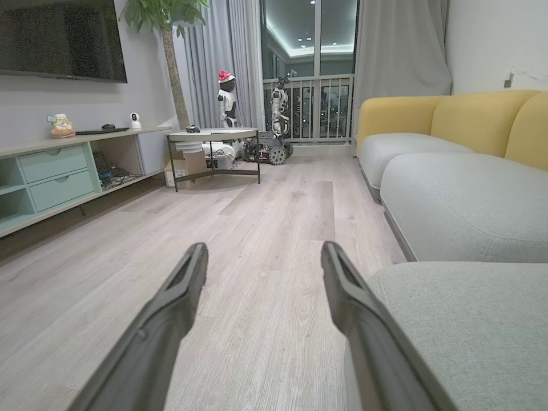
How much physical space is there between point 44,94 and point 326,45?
3077 mm

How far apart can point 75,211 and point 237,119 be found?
2288mm

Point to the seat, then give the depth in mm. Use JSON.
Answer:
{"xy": [496, 319], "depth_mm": 355}

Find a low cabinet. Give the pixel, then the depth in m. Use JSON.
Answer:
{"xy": [11, 182], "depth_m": 1.311}

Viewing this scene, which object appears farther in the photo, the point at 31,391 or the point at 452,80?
the point at 452,80

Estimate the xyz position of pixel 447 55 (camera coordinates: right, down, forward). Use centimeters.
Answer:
(181.5, -156.7, 300.8)

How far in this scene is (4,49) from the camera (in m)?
1.39

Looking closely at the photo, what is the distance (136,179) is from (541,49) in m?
2.73

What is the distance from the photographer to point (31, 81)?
1609 millimetres

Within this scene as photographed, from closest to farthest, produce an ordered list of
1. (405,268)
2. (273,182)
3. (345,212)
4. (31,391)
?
(405,268)
(31,391)
(345,212)
(273,182)

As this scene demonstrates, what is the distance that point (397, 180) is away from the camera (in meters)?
1.35

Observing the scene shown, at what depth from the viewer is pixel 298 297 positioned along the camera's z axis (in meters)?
0.99

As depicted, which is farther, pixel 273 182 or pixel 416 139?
pixel 273 182

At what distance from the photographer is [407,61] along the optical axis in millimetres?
3092

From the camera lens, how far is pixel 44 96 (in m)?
1.69

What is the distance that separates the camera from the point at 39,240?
1527 millimetres

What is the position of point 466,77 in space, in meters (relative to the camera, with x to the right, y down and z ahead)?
(1.725, -1.144, 2.586)

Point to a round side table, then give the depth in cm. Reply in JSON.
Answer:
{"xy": [213, 135], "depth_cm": 222.1}

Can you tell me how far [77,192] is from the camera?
158.9 centimetres

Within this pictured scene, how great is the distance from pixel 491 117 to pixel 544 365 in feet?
5.68
